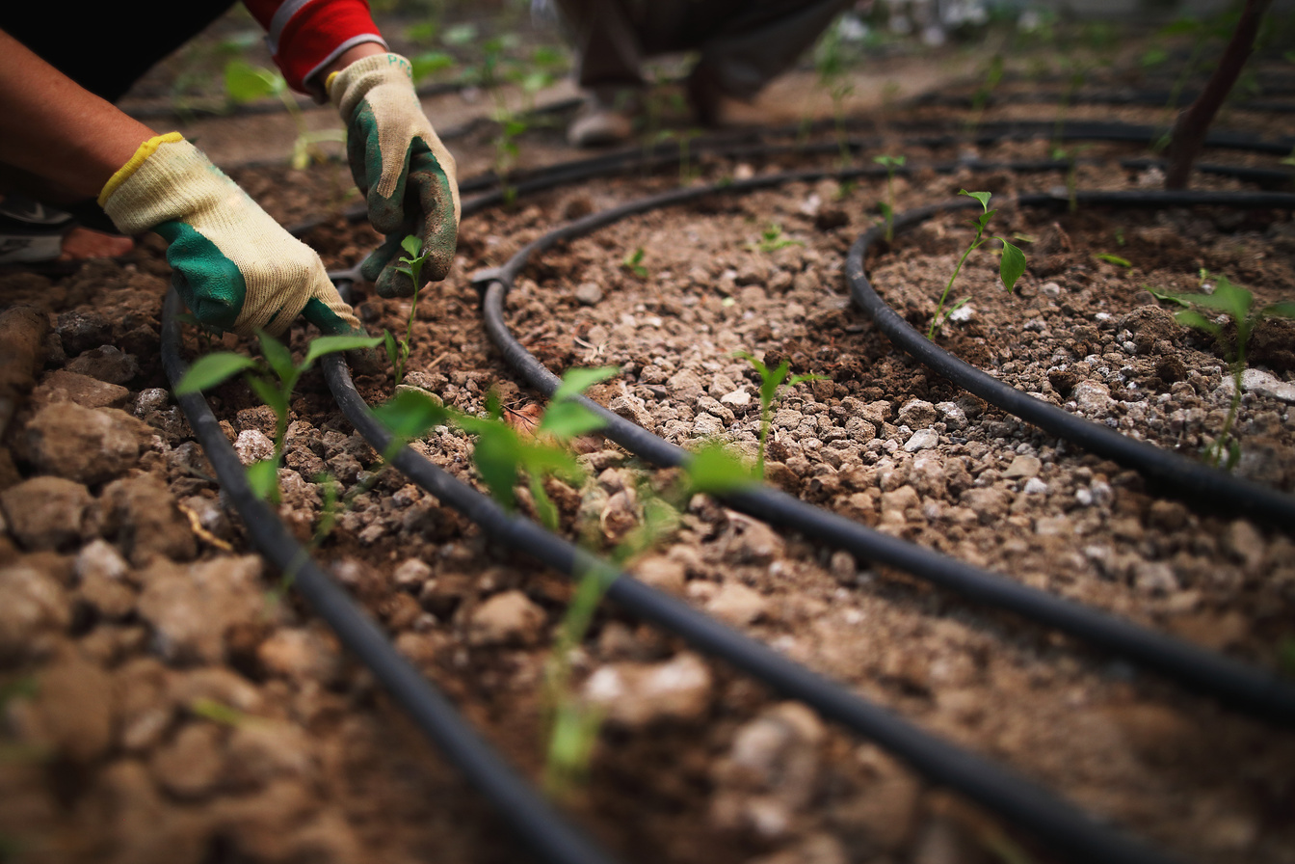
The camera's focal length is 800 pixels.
the glove cuff @ (x=161, y=184) vs the green leaf @ (x=213, y=370), which is further away
Answer:
the glove cuff
Give an estimate of the distance between the green leaf @ (x=213, y=370) and the glove cuff @ (x=161, y=184). Measure in mm.
Answer:
190 mm
How long is the small green seedling @ (x=572, y=631) from one end to the other? Measure in mm.
Answer:
149 mm
